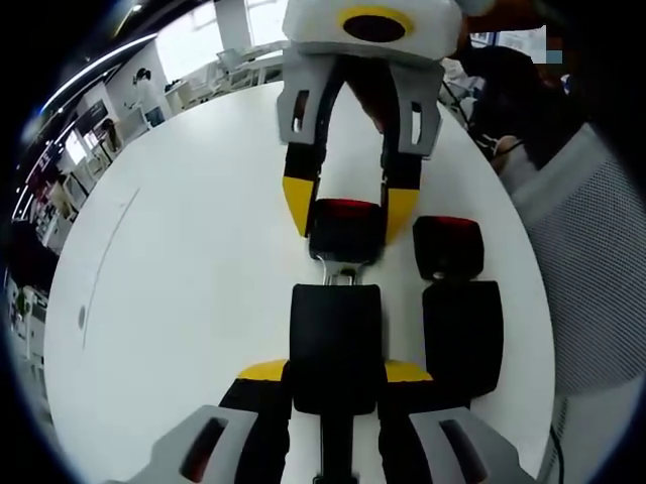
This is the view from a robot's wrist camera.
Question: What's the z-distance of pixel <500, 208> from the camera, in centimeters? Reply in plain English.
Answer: I'd say 18.2 cm.

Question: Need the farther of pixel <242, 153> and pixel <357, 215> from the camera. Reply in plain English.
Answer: Pixel <242, 153> is deeper.

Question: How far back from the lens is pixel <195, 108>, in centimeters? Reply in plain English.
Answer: About 41.8 cm from the camera.

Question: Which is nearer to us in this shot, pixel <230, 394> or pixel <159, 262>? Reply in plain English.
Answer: Pixel <230, 394> is in front.

